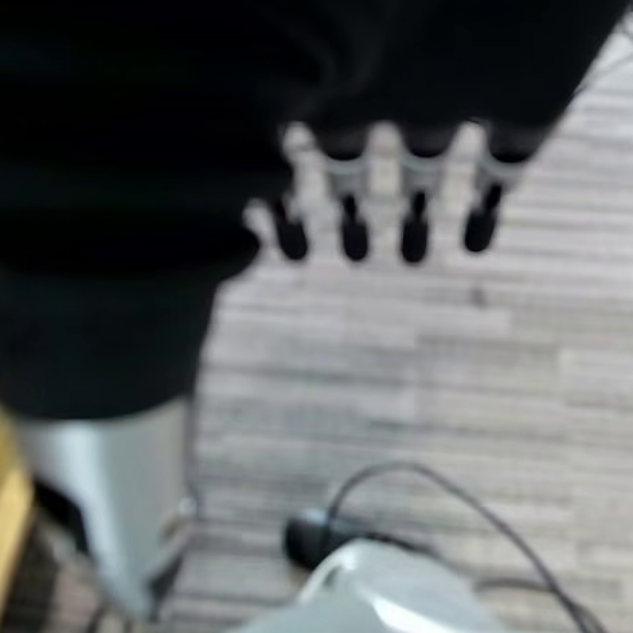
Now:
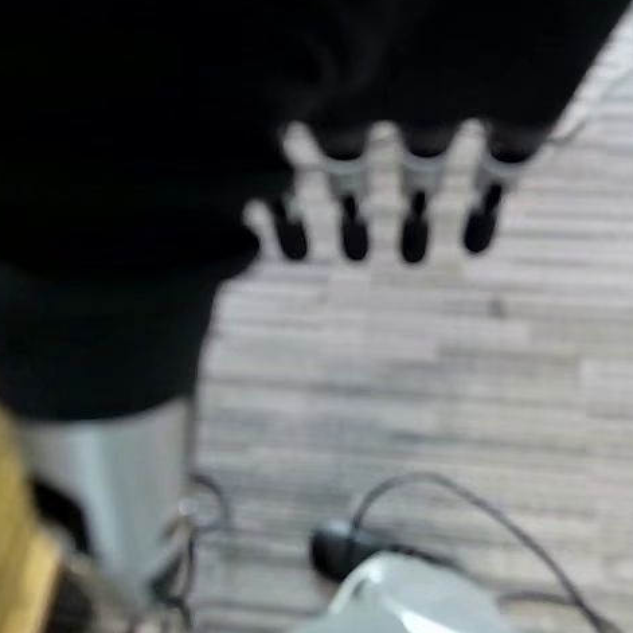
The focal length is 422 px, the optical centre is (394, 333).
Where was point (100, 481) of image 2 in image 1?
moved
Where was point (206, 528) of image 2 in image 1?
hidden
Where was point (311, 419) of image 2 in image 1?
[287, 407]
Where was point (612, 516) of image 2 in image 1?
[587, 503]
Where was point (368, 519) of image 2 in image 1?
[345, 507]
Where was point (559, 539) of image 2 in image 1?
[535, 526]
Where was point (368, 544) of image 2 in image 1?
[343, 533]
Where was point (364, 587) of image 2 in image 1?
[337, 575]
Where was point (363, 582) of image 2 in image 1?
[336, 570]
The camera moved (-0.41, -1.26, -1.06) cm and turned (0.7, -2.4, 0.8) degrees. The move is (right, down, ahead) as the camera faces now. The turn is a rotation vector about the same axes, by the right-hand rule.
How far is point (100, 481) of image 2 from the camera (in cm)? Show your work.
Match in image 1: it moved, so can't triangulate
Estimated depth ≈ 14.7 cm
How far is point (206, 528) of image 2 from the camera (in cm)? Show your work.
Match in image 1: hidden, so can't triangulate
Estimated depth ≈ 56.2 cm
